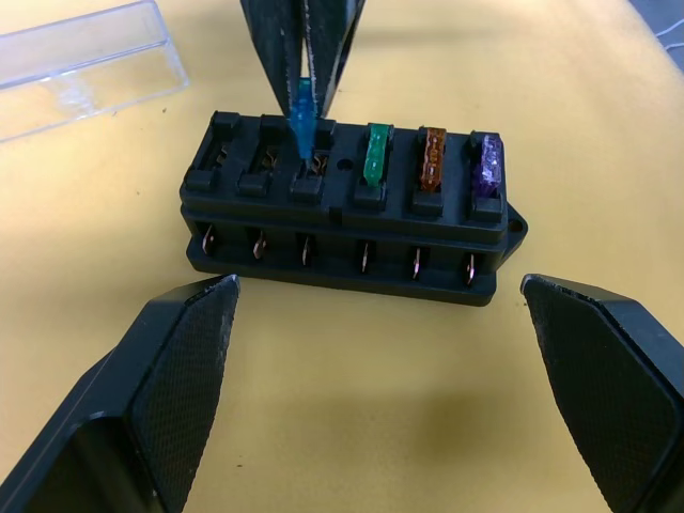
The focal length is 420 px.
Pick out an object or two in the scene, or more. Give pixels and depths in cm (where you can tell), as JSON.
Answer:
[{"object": "blue-teal fuse", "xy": [305, 120], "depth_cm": 10.7}, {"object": "clear cover", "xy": [75, 68]}]

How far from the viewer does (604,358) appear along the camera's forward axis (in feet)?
0.228

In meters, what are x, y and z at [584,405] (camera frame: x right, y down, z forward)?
(0.046, 0.029, 0.076)

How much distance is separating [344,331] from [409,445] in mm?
36

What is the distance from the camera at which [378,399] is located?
0.376 ft

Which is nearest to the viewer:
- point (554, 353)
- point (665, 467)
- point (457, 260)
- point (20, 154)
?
point (665, 467)

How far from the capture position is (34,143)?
173 mm

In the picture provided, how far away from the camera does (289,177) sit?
119 mm

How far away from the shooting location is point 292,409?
0.115 m

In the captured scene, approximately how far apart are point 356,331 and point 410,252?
2.9cm

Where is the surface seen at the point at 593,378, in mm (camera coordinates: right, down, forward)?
(45, 23, 72)

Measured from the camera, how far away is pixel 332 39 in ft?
0.318

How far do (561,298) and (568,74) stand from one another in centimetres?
14.9

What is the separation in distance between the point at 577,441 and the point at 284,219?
8.6 centimetres

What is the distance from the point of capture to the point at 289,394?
0.383 ft

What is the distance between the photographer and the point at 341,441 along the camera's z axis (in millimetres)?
109

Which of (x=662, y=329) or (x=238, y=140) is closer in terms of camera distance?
(x=662, y=329)

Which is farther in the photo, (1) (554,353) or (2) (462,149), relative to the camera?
(2) (462,149)
